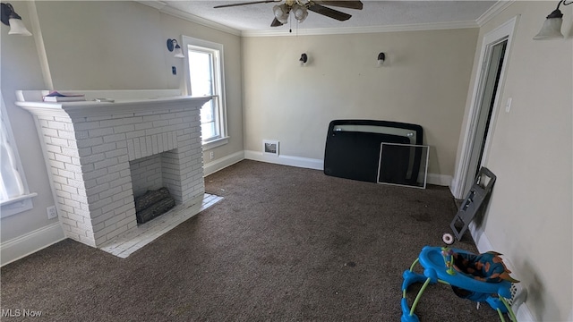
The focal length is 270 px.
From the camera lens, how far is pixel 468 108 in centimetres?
348

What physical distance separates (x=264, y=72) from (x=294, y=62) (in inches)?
22.2

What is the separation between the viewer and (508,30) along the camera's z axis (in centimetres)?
240

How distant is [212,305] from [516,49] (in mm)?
3093

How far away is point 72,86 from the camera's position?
2293 mm

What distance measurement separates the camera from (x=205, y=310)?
1751mm

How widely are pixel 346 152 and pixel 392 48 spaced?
162 centimetres

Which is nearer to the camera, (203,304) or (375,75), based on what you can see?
(203,304)

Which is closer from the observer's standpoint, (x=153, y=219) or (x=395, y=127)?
(x=153, y=219)

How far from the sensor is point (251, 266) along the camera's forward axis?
2.19m

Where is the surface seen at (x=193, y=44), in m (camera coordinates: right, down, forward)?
(-1.24, -1.56, 3.58)

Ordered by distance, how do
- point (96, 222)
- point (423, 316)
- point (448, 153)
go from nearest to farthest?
point (423, 316) → point (96, 222) → point (448, 153)

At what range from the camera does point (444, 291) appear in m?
1.95

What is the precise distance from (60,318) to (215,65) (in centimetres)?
356

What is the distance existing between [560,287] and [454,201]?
6.99 feet

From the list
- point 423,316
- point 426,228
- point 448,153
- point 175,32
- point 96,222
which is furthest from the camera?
point 448,153

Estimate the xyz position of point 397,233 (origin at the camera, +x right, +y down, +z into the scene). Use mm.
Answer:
(1110, 724, 2693)

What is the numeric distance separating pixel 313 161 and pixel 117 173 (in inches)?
118

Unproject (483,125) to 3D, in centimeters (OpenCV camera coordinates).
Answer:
(236, -42, 321)

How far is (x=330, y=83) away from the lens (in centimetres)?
426

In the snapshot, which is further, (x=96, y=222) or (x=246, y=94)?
(x=246, y=94)

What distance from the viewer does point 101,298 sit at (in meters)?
1.83

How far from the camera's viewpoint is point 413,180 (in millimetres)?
3941
